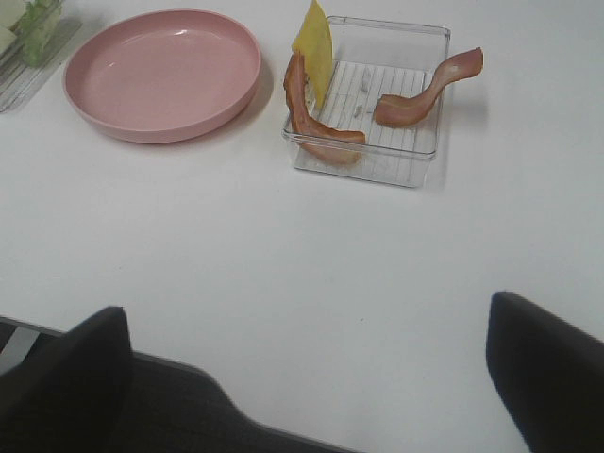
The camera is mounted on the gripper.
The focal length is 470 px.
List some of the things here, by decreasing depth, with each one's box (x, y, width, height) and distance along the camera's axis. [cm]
1. green lettuce: [17, 0, 44, 67], 56.3 cm
2. clear plastic tray: [0, 0, 81, 112], 54.0 cm
3. clear plastic tray: [282, 16, 168, 171], 52.6 cm
4. pink plate: [63, 10, 198, 133], 51.6 cm
5. bacon strip: [374, 47, 109, 80], 45.9 cm
6. bacon strip: [284, 51, 81, 114], 39.6 cm

